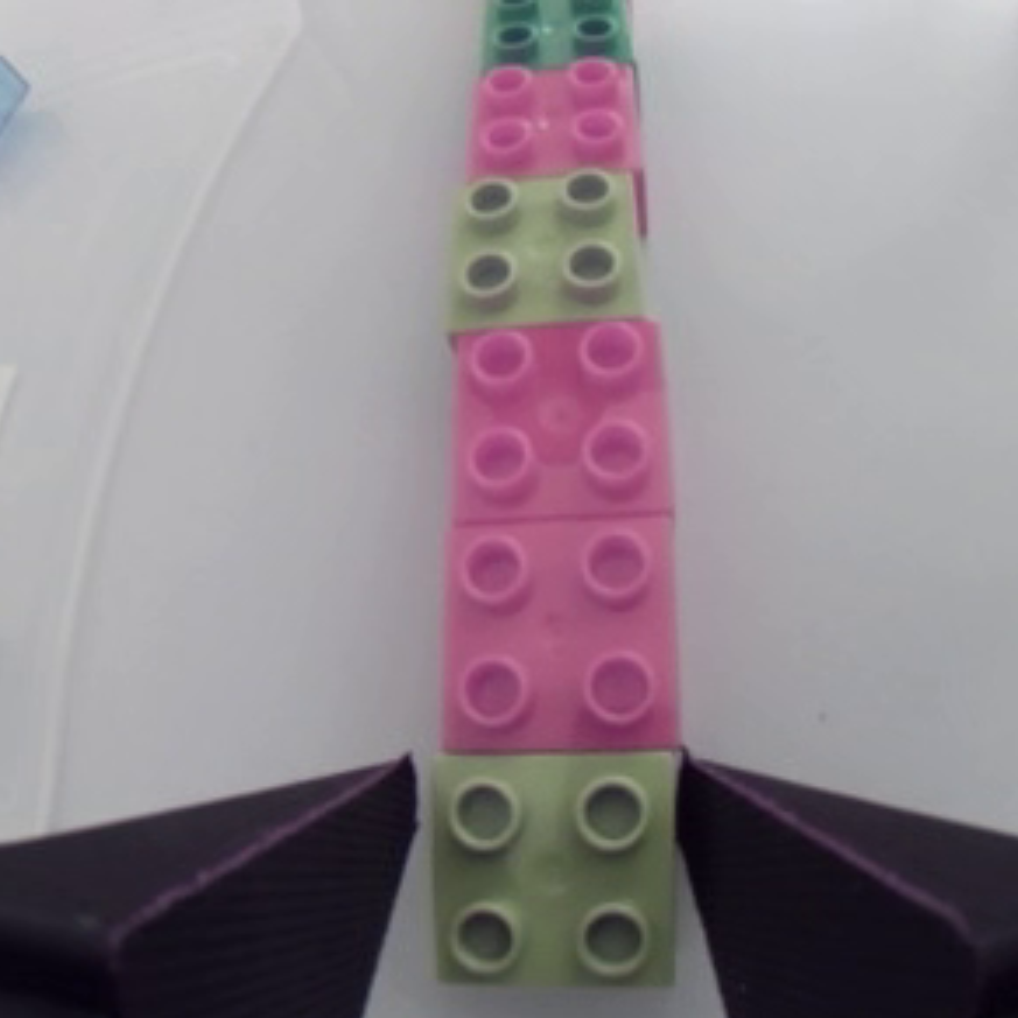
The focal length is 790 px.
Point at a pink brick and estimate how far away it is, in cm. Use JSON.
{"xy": [557, 582], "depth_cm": 11.0}
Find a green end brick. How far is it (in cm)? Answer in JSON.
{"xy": [550, 823], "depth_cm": 10.0}
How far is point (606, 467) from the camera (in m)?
0.112
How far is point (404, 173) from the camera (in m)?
0.155
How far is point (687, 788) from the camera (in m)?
0.100
